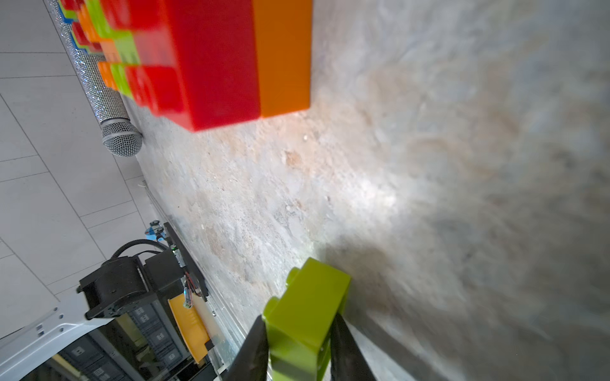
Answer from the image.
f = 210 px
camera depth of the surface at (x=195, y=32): 44 millimeters
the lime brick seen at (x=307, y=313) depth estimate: 78 millimeters
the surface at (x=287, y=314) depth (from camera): 78 millimeters
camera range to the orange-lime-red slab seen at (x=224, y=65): 50 millimeters
